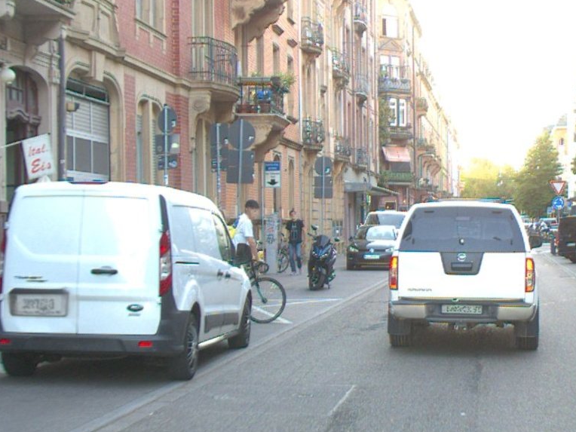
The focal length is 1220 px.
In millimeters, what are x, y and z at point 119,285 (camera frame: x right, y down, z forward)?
(-1522, 602, 11327)

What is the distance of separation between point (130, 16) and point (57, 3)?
5769mm

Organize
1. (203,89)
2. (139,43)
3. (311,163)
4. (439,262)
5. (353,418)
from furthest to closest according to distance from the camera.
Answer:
(311,163), (203,89), (139,43), (439,262), (353,418)

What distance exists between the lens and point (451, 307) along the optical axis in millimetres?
13933

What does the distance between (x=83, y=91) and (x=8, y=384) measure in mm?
12812

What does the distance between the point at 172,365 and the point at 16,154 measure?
9.26 meters

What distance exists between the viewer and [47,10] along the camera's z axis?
18559 mm

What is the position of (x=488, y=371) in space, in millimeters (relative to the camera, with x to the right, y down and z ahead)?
(2112, 1567, 12754)

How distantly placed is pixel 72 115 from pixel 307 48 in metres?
24.5

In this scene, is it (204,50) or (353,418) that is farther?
(204,50)

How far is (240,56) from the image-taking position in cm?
3449

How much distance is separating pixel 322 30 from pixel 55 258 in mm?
41095

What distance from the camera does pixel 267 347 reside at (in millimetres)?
14985

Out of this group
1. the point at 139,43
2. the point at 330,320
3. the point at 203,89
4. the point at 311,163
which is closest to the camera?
the point at 330,320

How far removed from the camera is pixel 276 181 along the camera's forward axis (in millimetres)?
36058

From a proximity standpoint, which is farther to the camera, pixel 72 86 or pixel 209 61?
pixel 209 61

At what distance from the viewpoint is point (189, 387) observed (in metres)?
11.5

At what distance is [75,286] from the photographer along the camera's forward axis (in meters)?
11.3

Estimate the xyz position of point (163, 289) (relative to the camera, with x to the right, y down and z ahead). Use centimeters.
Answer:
(-113, 64, 1140)

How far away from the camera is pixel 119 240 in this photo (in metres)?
11.4

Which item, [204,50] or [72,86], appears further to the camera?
[204,50]

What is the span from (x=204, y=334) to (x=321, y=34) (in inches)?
1575

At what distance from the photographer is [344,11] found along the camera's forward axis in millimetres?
56981
